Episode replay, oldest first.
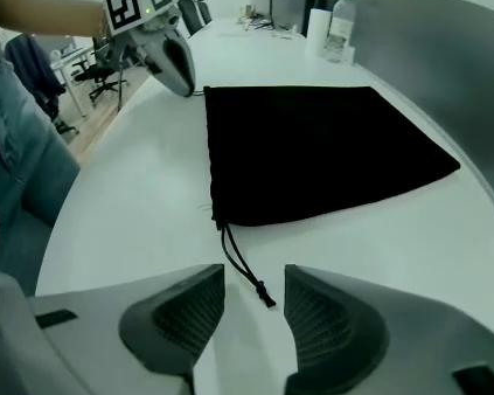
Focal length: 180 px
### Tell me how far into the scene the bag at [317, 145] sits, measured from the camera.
about 185 millimetres

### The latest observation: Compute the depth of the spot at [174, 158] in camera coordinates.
about 186 millimetres

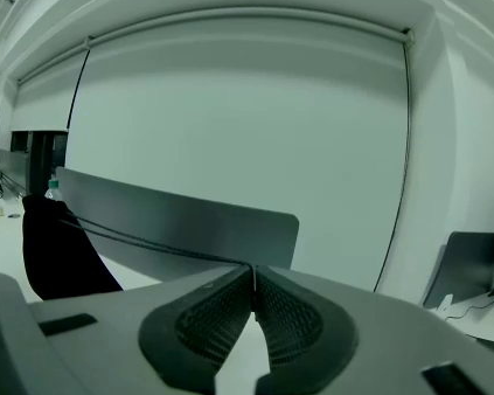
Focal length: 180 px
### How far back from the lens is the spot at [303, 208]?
about 596 millimetres

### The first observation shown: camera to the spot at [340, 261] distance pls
about 122 millimetres

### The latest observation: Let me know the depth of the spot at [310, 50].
about 506 millimetres

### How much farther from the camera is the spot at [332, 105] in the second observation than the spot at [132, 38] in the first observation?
374 millimetres

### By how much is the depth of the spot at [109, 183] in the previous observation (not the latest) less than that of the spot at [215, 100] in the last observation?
426 millimetres

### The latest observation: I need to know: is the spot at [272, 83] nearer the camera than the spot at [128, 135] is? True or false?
true

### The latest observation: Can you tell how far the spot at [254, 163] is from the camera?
about 604 millimetres

